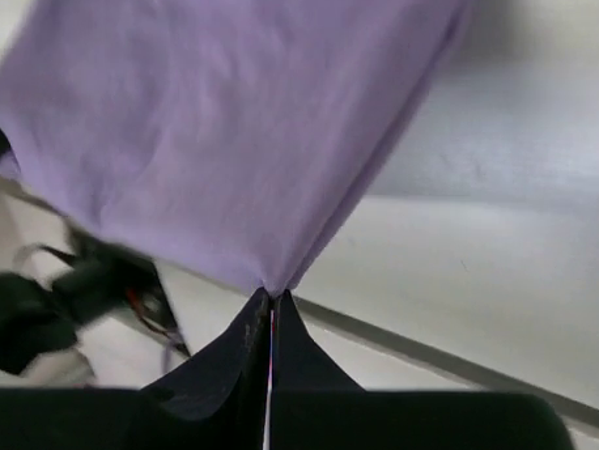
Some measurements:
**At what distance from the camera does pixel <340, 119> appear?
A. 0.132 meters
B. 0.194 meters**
B

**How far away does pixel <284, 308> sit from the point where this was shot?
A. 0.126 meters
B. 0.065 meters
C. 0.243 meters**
A

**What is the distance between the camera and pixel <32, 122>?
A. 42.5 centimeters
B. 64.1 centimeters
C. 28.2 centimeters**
C

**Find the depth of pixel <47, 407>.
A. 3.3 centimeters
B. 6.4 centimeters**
A

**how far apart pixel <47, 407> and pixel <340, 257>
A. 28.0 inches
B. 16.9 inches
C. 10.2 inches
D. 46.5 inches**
C

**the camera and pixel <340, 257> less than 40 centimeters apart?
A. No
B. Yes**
B

